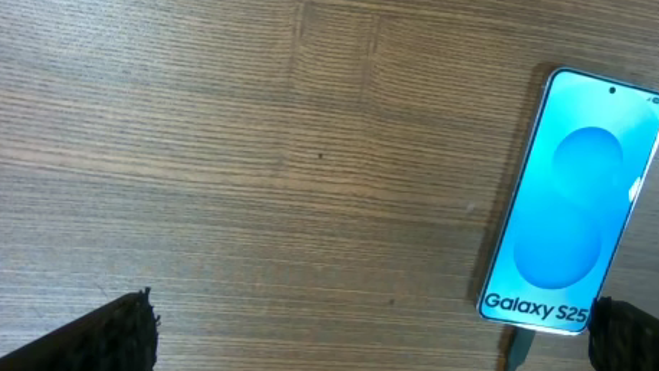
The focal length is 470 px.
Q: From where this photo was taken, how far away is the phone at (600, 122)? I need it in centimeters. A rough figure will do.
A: Close to 24 centimeters.
